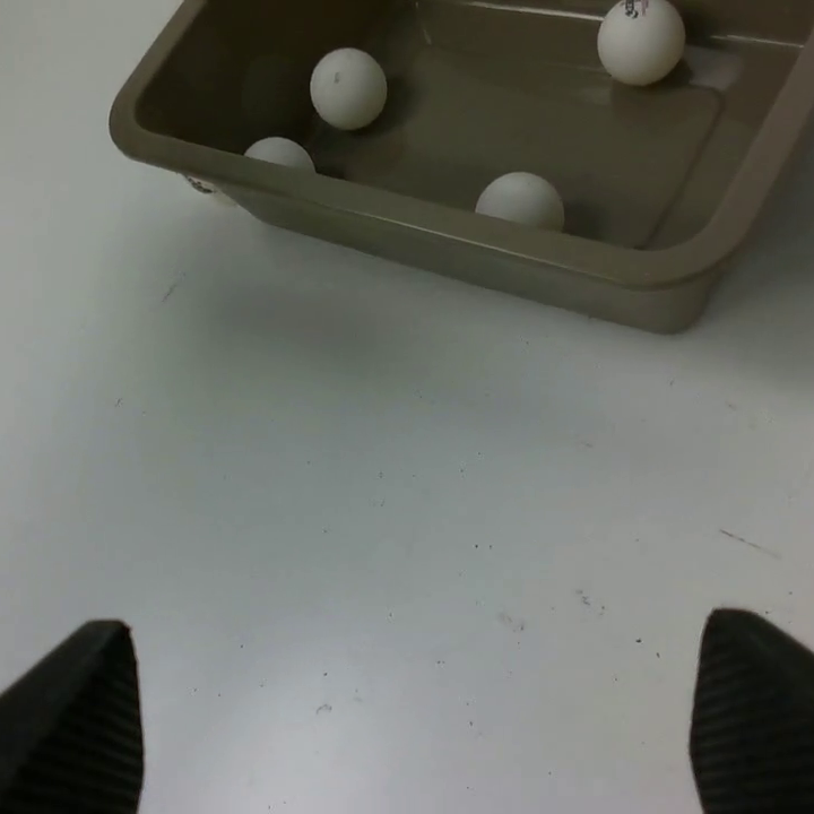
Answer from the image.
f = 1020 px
A gripper closing on the table tennis ball near [345, 86] needs an opening of about 4 cm.
In camera coordinates, the table tennis ball near [345, 86] has a depth of 53 cm.
